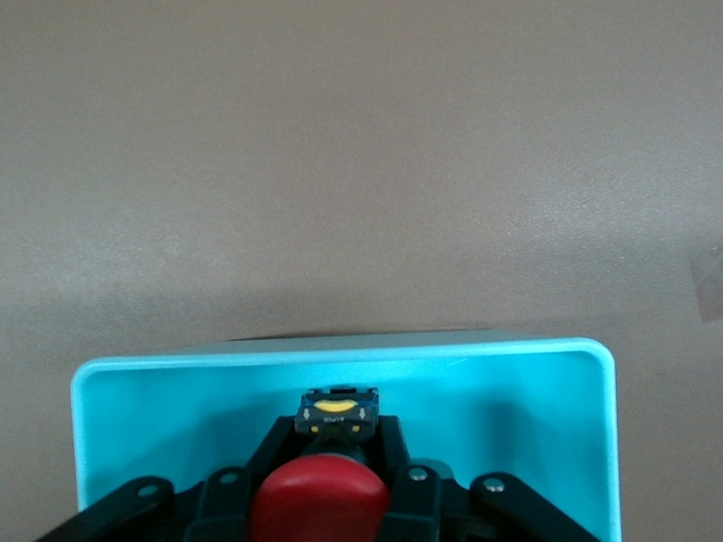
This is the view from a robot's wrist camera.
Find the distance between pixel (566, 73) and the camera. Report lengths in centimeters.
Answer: 18.0cm
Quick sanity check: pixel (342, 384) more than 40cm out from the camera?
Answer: no
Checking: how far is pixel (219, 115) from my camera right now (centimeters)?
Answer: 18.6cm
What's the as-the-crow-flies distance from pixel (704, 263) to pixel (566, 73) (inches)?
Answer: 3.8in
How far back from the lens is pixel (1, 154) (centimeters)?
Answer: 19.0cm
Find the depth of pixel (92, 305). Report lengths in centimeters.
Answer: 18.9cm
